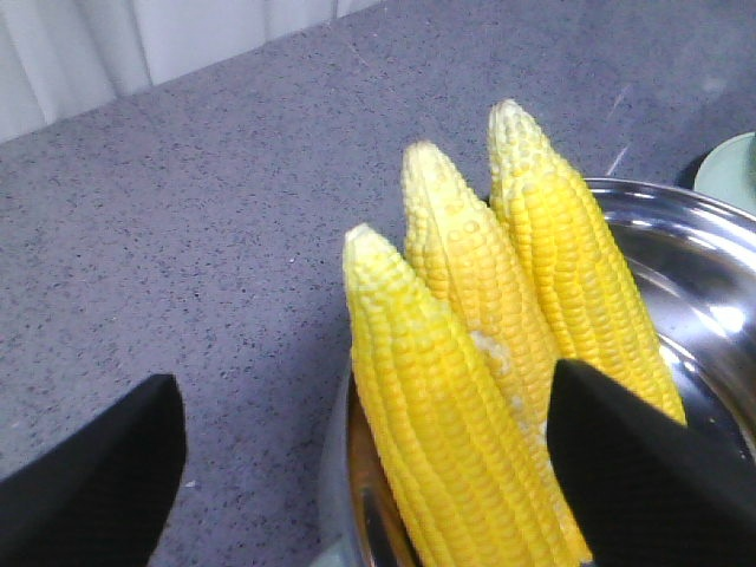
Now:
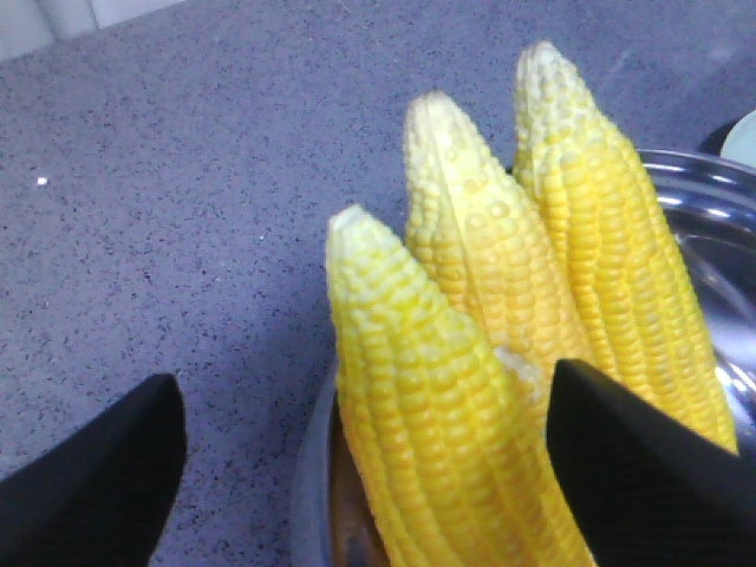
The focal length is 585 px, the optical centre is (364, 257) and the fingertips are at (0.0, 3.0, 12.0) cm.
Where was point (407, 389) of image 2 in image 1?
[400, 351]
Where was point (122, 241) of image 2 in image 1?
[175, 265]
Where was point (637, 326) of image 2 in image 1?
[589, 318]
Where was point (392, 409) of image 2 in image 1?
[390, 367]
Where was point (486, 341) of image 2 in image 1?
[462, 324]
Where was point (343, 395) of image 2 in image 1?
[355, 361]
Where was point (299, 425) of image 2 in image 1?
[324, 420]
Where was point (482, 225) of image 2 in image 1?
[459, 238]
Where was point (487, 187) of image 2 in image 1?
[463, 210]
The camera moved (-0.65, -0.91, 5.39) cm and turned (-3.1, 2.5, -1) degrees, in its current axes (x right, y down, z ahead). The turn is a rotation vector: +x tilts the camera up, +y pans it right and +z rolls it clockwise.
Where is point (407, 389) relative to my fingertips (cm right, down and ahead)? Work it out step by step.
In image 1: (400, 351)
Lens distortion: small
Corrected for the turn = (400, 351) rotated by (3.1, -2.5, 1) degrees = (373, 319)
Disparity in y = 319 - 389 = -70 px
Pixels from centre = 319 - 257 = 62 px
Depth = (focal length * move down - pixels from centre * move ahead) / disparity = (585 * (-0.91) - 62 * 5.39) / (-70) = (-532.35 - 334.18) / (-70) = -866.53 / (-70) = 12.4 cm
Right of the camera = (x - centre x) * depth / focal length = (407 - 364) * 12.4 / 585 = 0.9 cm
Down from the camera = (y - centre y) * depth / focal length = (389 - 257) * 12.4 / 585 = 2.8 cm
Offset = (right, down, depth) - fingertips = (0.9, 2.8, 12.4) - (0.0, 3.0, 12.0) = (0.9, -0.2, 0.4) cm
Between the fingers? yes
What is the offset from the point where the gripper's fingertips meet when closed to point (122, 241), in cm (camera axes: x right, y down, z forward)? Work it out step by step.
In image 1: (175, 265)
Lens distortion: small
Corrected for the turn = (175, 265) rotated by (3.1, -2.5, 1) degrees = (146, 230)
Disparity in x = 146 - 122 = 24 px
Pixels from centre = 146 - 364 = -218 px
Depth = (focal length * move right - pixels from centre * move ahead) / disparity = (585 * (-0.65) - (-218) * 5.39) / 24 = (-380.25 - (-1175.02)) / 24 = 794.77 / 24 = 33.1 cm
Right of the camera = (x - centre x) * depth / focal length = (122 - 364) * 33.1 / 585 = -13.7 cm
Down from the camera = (y - centre y) * depth / focal length = (241 - 257) * 33.1 / 585 = -0.9 cm
Offset = (right, down, depth) - fingertips = (-13.7, -0.9, 33.1) - (0.0, 3.0, 12.0) = (-13.7, -3.9, 21.1) cm
Between the fingers? no
